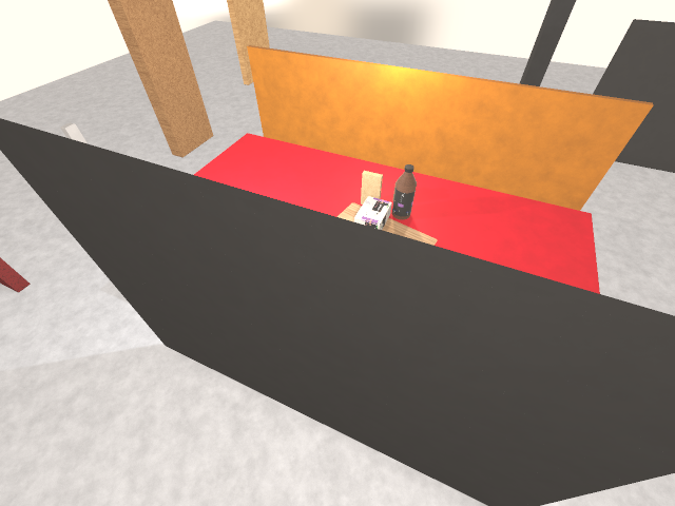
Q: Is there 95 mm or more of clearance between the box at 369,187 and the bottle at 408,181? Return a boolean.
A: False
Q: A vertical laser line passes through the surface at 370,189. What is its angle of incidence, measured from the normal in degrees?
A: 90°.
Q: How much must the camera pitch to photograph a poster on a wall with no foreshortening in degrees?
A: 47°.
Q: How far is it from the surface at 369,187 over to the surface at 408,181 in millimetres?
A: 155 mm.
